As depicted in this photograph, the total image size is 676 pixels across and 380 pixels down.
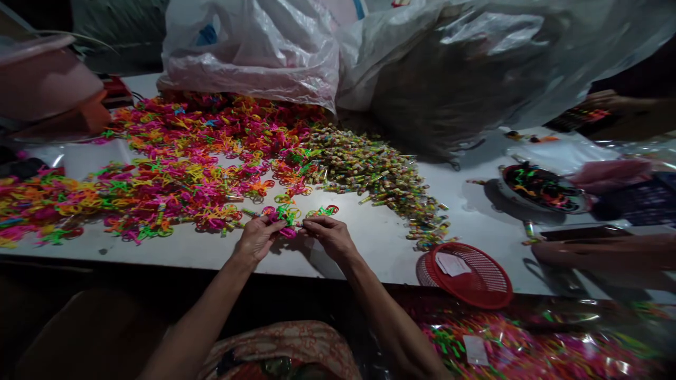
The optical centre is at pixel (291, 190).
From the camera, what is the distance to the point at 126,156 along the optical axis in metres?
0.498

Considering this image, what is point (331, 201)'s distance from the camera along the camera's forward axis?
446 mm

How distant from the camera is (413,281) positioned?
0.342 metres

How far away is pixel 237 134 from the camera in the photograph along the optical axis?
0.562 meters

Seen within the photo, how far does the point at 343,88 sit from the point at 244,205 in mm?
602

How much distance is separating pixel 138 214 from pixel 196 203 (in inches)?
5.49

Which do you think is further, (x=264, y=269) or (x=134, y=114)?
(x=134, y=114)

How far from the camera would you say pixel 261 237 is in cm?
27.8

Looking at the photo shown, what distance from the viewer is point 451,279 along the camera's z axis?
34.6 centimetres

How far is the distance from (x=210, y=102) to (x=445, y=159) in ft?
2.730

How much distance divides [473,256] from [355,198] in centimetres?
28.7

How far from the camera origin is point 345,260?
0.940 ft

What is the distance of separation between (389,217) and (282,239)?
281mm

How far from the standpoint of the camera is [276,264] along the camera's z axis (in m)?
0.341

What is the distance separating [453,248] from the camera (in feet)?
1.243

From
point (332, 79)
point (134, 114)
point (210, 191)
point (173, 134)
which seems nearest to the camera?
point (210, 191)

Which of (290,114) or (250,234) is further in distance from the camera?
(290,114)

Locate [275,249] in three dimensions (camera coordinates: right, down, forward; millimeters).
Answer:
(-35, 167, 359)

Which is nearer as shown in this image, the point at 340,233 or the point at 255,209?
the point at 340,233

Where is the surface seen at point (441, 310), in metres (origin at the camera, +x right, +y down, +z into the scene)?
(0.378, 0.404, 0.426)

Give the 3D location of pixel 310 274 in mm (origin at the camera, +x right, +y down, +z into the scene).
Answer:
(37, 221, 334)

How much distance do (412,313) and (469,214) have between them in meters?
0.376

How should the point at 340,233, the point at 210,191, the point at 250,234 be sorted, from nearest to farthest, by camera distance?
the point at 250,234 < the point at 340,233 < the point at 210,191
